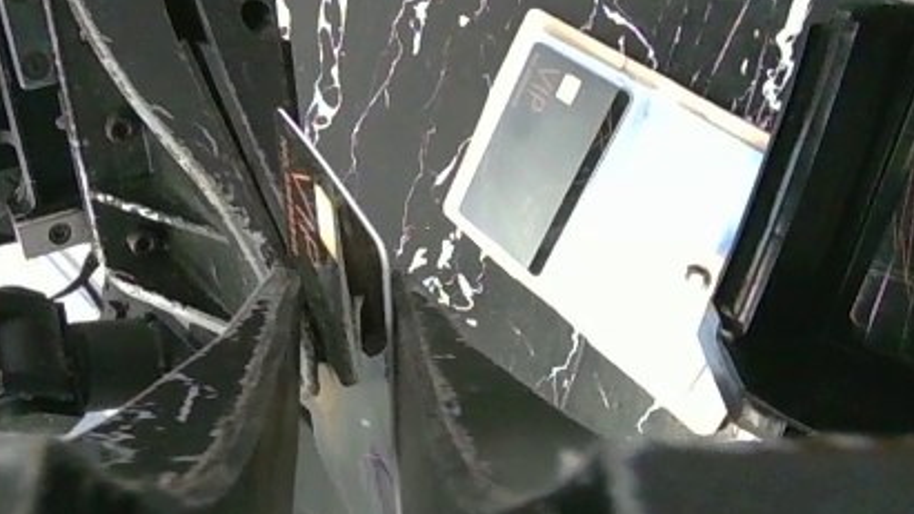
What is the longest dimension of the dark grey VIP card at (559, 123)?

8.4 cm

